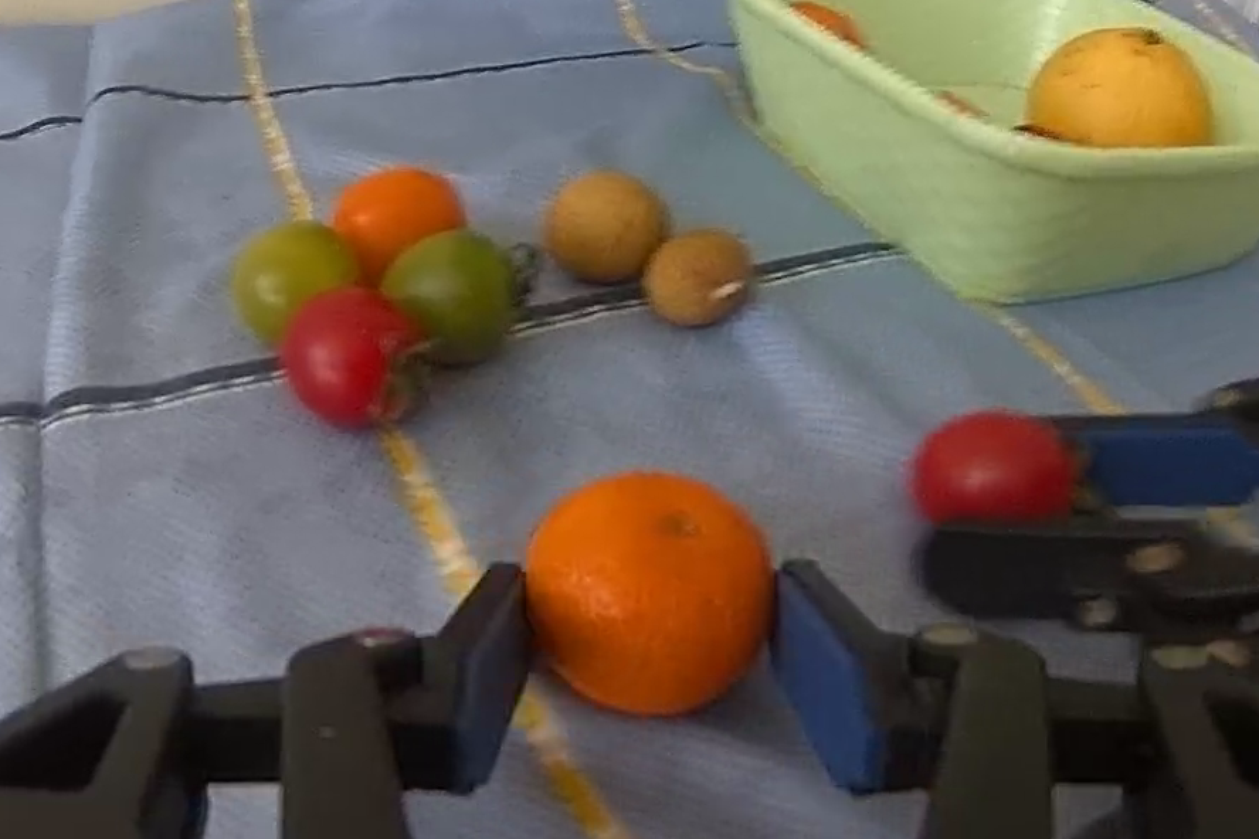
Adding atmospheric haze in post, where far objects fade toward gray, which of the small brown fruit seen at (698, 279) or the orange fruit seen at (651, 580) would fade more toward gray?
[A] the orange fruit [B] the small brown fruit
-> B
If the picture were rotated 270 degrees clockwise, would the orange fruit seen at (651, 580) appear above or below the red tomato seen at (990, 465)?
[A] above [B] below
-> B
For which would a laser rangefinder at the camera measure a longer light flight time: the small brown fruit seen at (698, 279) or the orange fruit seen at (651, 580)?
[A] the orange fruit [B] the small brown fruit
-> B
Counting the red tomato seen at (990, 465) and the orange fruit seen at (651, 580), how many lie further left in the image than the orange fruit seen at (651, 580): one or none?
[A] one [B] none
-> B
